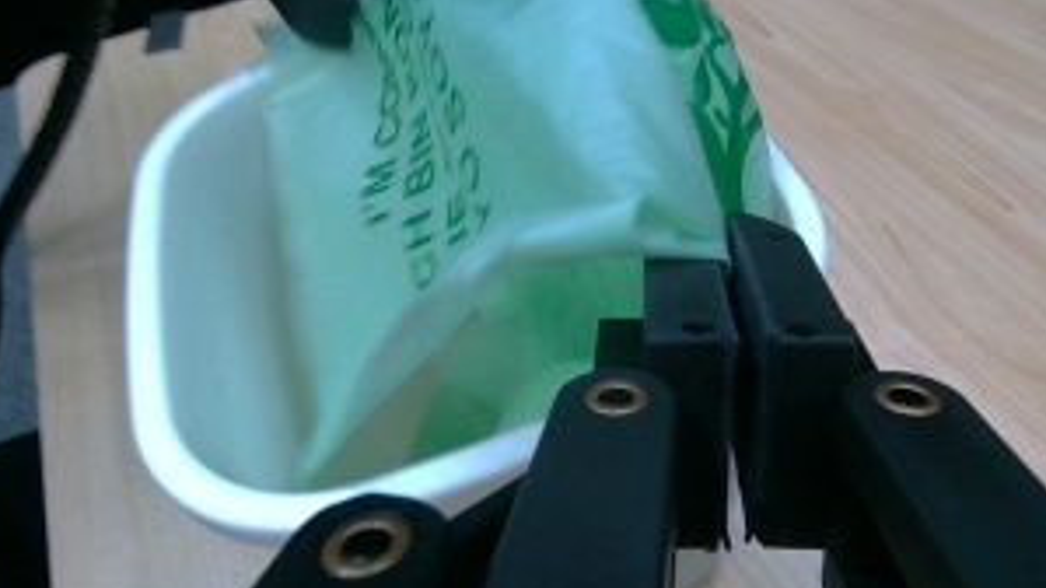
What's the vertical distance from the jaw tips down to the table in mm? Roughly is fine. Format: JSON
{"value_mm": 174}
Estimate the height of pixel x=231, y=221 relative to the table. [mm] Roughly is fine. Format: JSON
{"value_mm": 137}
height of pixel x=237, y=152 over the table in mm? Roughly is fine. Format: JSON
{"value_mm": 146}
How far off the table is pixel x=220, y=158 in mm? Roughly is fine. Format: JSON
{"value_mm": 148}
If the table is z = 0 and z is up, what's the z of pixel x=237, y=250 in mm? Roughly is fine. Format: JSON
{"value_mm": 133}
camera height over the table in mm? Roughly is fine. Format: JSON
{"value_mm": 262}
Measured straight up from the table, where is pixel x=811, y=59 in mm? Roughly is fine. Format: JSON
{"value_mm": 0}
